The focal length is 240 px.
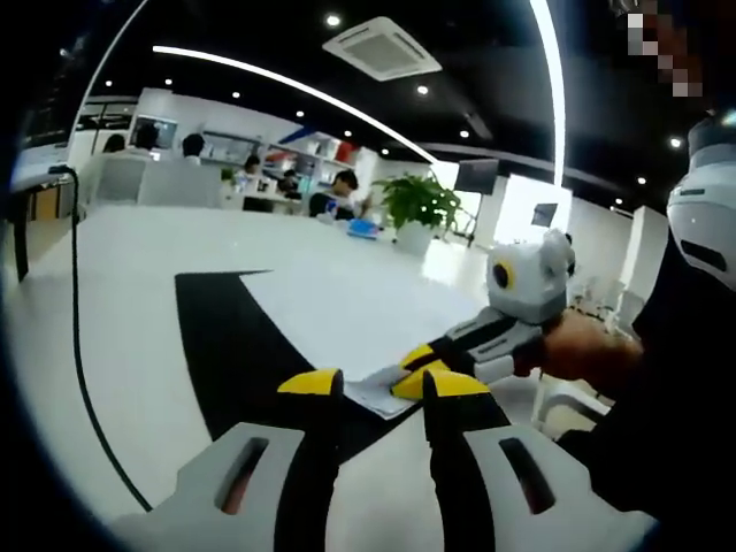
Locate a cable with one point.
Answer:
(77,323)

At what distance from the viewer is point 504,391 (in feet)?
0.697

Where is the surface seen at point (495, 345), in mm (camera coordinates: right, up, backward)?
(95, -62, -177)

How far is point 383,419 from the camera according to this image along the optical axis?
15.6 cm

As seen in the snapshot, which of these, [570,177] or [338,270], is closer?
[338,270]

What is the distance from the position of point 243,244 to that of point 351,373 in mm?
434

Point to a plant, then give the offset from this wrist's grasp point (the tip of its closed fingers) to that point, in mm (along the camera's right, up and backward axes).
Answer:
(420,214), offset (156, 257, -759)

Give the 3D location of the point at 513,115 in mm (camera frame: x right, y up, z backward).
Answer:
(2133, 2450, -2859)

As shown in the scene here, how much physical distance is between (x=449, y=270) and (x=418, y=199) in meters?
0.284

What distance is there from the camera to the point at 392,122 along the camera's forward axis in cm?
465.6

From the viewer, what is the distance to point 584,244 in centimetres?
371.3

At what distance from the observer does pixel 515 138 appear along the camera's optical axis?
359.9 centimetres

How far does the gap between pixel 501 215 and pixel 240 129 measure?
589.8 cm

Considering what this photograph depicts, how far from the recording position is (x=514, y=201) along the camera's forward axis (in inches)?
180.92

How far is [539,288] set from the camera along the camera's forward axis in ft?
0.550

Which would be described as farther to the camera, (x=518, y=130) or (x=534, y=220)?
(x=518, y=130)

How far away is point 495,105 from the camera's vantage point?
109.78 inches

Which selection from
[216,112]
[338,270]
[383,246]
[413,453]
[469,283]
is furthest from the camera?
[216,112]

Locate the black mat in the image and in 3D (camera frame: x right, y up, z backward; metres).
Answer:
[219, 345], at (-0.143, -0.068, -0.176)

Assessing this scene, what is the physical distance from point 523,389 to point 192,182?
54.70 inches
